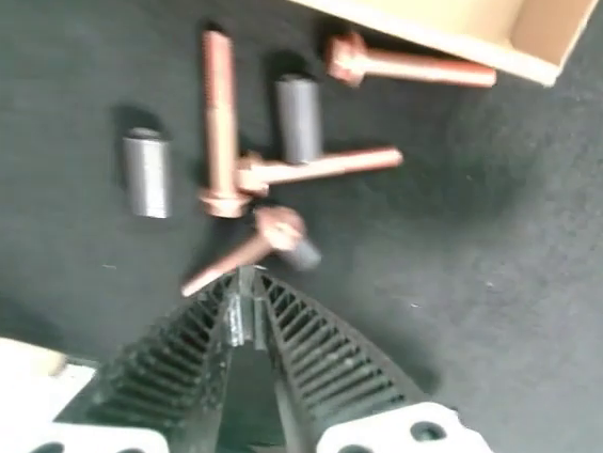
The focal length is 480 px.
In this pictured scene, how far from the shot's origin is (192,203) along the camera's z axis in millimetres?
229

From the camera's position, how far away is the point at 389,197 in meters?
0.24

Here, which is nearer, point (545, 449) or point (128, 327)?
point (128, 327)

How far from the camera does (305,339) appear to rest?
104mm

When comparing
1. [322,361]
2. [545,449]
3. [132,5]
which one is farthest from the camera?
[545,449]

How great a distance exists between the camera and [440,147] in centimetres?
23.0

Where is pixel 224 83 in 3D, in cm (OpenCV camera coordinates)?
(-3.2, -6.0, 20.2)

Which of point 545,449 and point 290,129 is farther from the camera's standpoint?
point 545,449

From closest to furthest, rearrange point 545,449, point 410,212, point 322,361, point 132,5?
point 322,361 → point 132,5 → point 410,212 → point 545,449

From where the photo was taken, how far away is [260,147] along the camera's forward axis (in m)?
0.22

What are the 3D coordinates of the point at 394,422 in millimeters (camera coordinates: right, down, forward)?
(15, 32, 80)

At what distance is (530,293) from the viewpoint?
10.53 inches

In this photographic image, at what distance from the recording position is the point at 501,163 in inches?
9.28

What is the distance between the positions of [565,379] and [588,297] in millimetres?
58

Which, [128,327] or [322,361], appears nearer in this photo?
[322,361]

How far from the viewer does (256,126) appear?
0.713 feet

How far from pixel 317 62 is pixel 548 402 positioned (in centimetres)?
25.0

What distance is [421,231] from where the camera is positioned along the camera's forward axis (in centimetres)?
24.6

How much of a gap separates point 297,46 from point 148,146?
7.7 cm

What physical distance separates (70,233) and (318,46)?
0.470 feet

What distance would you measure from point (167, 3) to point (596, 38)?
190 mm

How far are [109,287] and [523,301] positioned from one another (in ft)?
0.73

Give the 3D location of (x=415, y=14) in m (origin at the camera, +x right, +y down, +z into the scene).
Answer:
(0.048, -0.089, 0.202)
